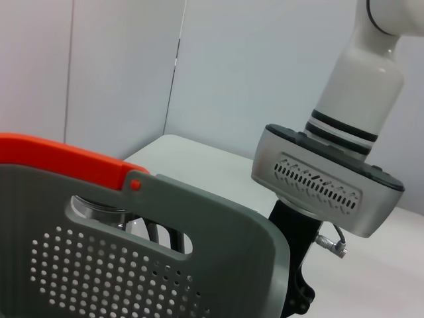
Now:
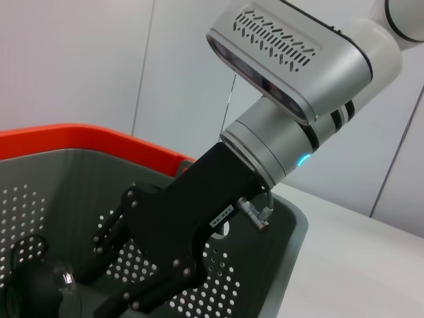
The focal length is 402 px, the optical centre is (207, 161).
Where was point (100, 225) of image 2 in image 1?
[34, 251]
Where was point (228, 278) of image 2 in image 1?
[195, 302]
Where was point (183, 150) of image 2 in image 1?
[128, 129]
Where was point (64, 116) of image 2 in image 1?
out of view
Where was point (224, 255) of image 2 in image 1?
[189, 278]
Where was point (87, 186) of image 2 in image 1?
[12, 208]
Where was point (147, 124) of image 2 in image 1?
[83, 107]
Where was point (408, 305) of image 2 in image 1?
[374, 279]
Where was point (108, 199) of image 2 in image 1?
[41, 221]
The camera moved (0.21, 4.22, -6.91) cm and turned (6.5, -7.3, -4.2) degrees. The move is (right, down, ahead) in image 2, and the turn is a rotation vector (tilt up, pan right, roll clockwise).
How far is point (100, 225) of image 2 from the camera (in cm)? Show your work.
In image 1: (34, 251)
Lens distortion: small
Corrected for the turn = (34, 251) rotated by (-6.5, 7.3, 4.2) degrees = (80, 284)
Parallax in y = 284 - 225 = 59 px
Pixels from centre = 284 - 161 = 123 px
Depth = (focal length × move down - pixels from centre × move ahead) / parallax = (402 × 4.22 - 123 × (-6.91)) / 59 = (1696.44 - (-849.93)) / 59 = 2546.37 / 59 = 43.2 cm
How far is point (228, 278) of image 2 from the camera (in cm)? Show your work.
In image 1: (195, 302)
Lens distortion: small
Corrected for the turn = (195, 302) rotated by (-6.5, 7.3, 4.2) degrees = (234, 357)
Parallax in y = 357 - 278 = 79 px
Pixels from centre = 357 - 161 = 196 px
Depth = (focal length × move down - pixels from centre × move ahead) / parallax = (402 × 4.22 - 196 × (-6.91)) / 79 = (1696.44 - (-1354.36)) / 79 = 3050.8 / 79 = 38.6 cm
